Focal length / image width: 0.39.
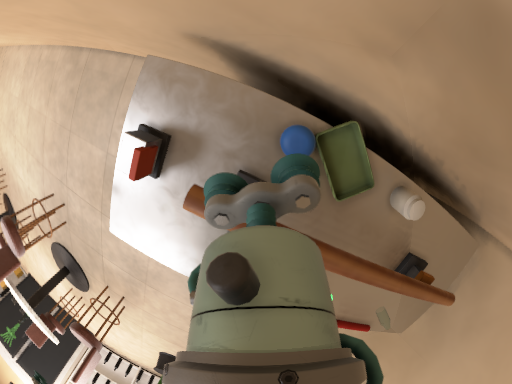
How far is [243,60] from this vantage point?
454mm

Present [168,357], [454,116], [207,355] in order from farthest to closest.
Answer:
[168,357], [454,116], [207,355]

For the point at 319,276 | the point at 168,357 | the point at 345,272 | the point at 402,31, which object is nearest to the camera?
the point at 319,276

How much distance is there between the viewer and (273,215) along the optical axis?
10.3cm

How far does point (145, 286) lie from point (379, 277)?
2162 mm

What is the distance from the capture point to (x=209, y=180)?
0.130 meters

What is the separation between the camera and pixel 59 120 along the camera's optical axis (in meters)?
1.214

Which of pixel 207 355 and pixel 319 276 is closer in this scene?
pixel 207 355

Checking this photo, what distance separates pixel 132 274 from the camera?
1.698 m

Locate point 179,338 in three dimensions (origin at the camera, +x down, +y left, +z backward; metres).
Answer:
(1.960, 1.023, -2.057)

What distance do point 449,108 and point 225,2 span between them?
30.2cm

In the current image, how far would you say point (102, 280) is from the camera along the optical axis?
1.850m

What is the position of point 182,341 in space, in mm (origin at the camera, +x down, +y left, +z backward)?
(2033, 1000, -2081)

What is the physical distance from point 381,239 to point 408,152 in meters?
0.276

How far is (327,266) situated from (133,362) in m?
5.873

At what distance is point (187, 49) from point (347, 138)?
56.7 cm

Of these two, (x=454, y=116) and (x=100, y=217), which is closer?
(x=454, y=116)

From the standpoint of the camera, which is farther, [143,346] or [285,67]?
[143,346]

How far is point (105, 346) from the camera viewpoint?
3018 mm

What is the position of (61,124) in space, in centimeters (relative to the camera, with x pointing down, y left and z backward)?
(-65.9, 190.0, -122.6)

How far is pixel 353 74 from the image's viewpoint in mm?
241

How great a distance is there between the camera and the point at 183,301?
5.681ft

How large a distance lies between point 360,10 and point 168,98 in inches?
14.61
